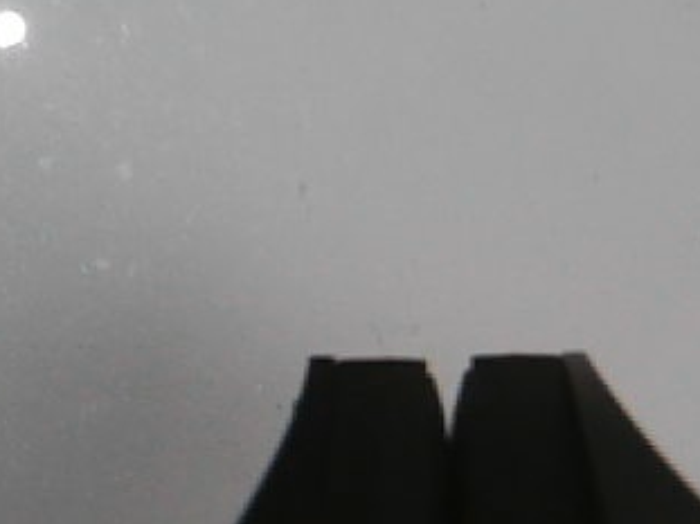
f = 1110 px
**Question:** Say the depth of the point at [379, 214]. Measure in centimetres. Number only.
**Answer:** 39

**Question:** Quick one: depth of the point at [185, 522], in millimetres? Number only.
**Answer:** 355

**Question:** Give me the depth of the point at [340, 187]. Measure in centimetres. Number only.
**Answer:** 40

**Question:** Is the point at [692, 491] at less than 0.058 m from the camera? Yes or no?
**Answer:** No

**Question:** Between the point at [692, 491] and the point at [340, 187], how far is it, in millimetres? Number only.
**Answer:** 312

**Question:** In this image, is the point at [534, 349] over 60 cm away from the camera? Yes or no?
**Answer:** No

